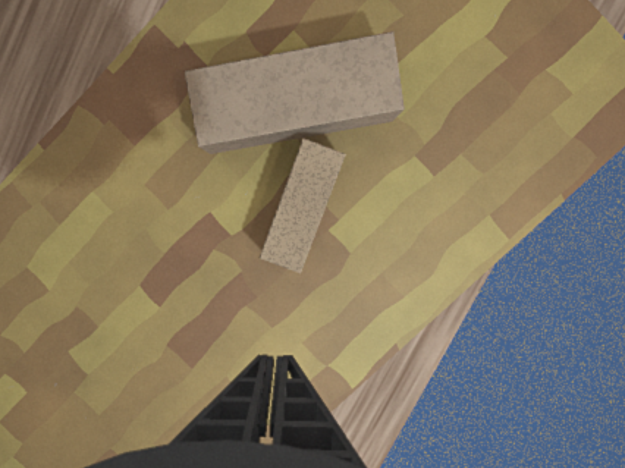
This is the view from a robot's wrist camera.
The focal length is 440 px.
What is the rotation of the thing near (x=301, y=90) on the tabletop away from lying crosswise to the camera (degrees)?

9

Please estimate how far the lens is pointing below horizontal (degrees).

87

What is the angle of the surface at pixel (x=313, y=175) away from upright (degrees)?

90

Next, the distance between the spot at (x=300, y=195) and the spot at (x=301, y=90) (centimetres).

6.2

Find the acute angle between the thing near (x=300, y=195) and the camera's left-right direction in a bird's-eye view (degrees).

69

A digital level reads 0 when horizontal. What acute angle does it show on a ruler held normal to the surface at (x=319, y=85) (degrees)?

90

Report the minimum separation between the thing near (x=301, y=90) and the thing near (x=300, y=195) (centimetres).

0.5

